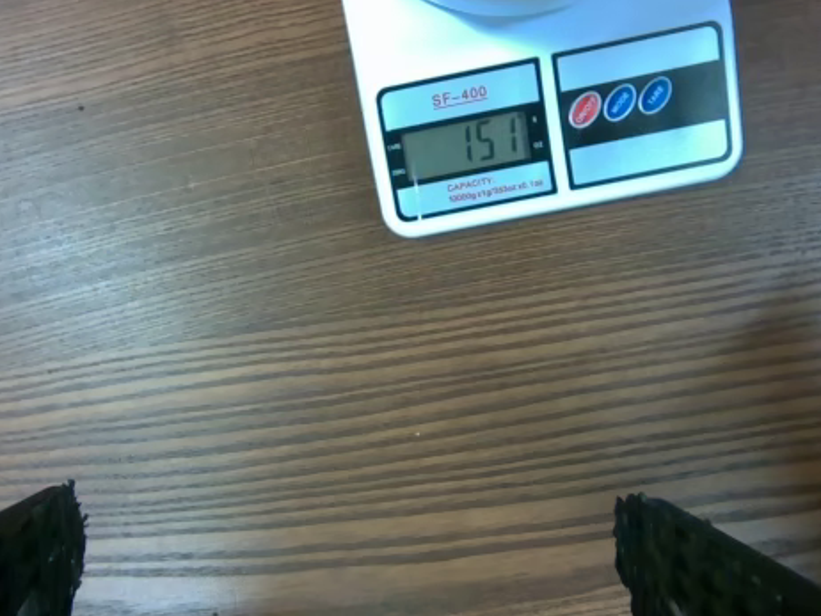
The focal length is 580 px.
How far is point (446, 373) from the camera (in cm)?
26.3
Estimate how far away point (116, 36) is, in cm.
26.6
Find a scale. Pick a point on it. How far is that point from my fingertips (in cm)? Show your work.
Where the fingertips would meet: at (358, 523), depth ~ 9.5 cm
Scale: at (549, 103), depth ~ 23.6 cm
Forward = object depth - fingertip depth = 23.6 - 9.5 = 14.1 cm
Right of the fingertips ~ 7.7 cm
Down from the fingertips ~ -12.2 cm
Total distance = sqrt(forward**2 + right**2 + down**2) = sqrt(14.1**2 + 7.7**2 + (-12.2)**2) = 20.2 cm
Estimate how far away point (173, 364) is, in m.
0.270
